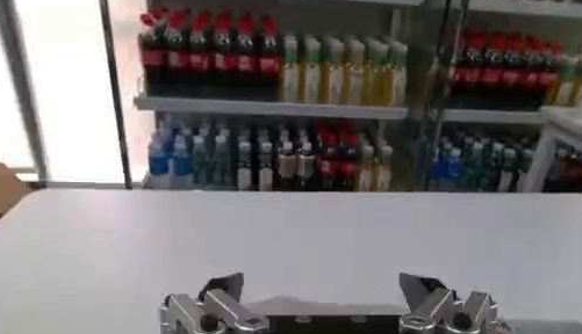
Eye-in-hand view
which is deeper pixel <126, 120> or pixel <469, 73>
Answer:
pixel <126, 120>
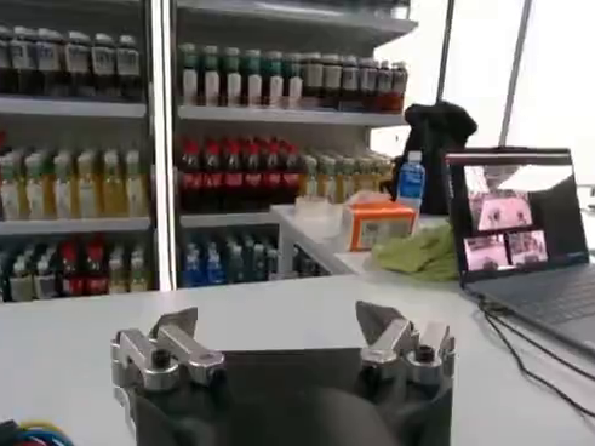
which is deeper pixel <399, 152> or pixel <121, 247>
Answer:
pixel <399, 152>
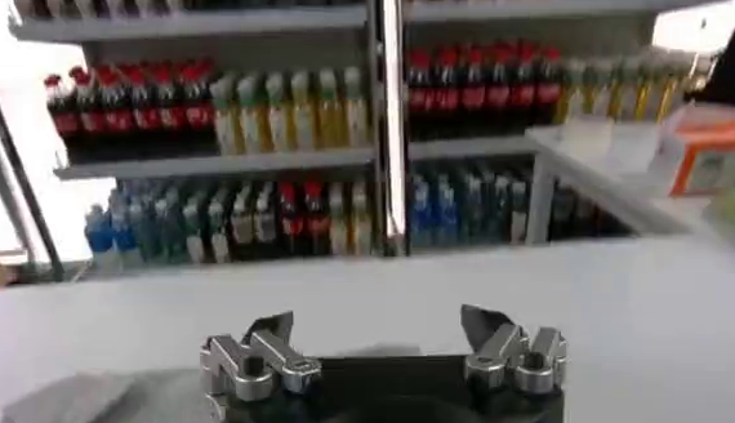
which is deeper pixel <57, 80> or pixel <633, 350>
Answer:
pixel <57, 80>
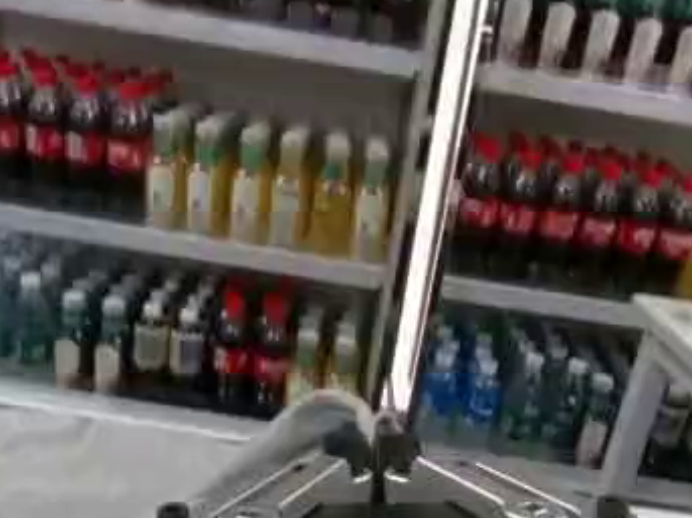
which is deeper pixel <105, 254> or pixel <35, 123>
Answer:
pixel <105, 254>
